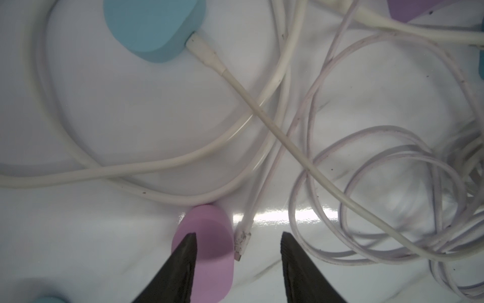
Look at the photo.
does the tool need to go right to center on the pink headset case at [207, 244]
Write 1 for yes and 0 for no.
0
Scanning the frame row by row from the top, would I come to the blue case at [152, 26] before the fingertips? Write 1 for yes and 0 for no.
1.
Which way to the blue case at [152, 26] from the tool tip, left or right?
Left.
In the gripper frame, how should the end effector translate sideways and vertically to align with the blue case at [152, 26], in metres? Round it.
0.04 m left, then 0.10 m up.
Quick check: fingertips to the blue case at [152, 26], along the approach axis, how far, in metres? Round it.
~0.04 m.
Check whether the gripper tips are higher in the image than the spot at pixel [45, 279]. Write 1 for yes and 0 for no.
1.
